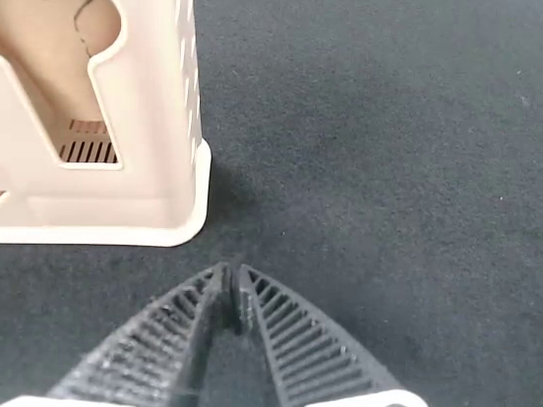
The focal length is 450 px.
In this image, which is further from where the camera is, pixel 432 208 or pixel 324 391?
pixel 432 208

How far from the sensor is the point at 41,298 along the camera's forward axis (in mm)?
187

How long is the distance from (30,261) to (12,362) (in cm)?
4.4

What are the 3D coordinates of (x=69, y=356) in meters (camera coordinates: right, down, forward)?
(-0.080, 0.060, 0.175)

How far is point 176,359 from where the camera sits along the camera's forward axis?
3.60 inches

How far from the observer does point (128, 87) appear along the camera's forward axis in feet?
0.439

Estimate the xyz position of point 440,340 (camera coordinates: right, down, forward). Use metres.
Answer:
(0.071, 0.058, 0.192)

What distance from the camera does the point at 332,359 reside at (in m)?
0.093

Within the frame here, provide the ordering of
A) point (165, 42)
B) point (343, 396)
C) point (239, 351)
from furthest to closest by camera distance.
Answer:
point (239, 351) > point (165, 42) > point (343, 396)

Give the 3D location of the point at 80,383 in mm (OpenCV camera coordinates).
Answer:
(-36, 34, 84)

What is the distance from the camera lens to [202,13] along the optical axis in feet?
1.009

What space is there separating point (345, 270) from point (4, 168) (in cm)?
14.4

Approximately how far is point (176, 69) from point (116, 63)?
0.060 ft

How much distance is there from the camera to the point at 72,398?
0.263ft

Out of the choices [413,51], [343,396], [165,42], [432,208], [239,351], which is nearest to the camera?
[343,396]

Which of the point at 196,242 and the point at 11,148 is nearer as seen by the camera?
the point at 11,148

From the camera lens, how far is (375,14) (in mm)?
317

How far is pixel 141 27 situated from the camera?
0.119 m

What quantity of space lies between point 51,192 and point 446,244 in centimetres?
17.6

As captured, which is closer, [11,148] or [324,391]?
[324,391]

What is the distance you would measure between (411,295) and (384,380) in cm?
12.1

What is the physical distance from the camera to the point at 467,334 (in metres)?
0.194

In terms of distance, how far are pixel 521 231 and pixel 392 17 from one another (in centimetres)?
17.6
